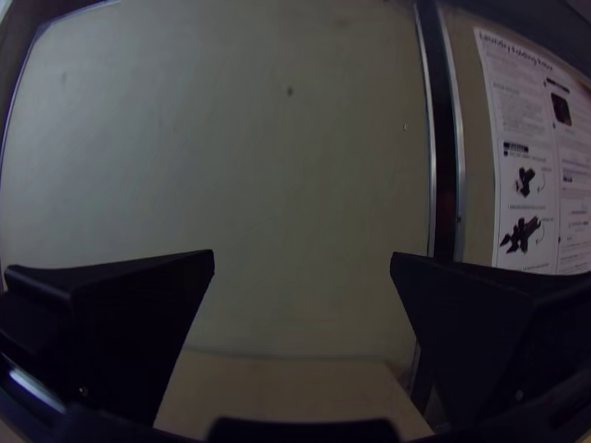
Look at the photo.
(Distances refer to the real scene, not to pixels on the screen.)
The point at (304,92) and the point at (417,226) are 43.9 cm apart.
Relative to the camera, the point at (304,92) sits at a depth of 64.8 cm.
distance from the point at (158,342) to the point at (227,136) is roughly 63.7 cm
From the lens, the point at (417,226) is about 66.0 cm away.
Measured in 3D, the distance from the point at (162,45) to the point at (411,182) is 79.6 cm.
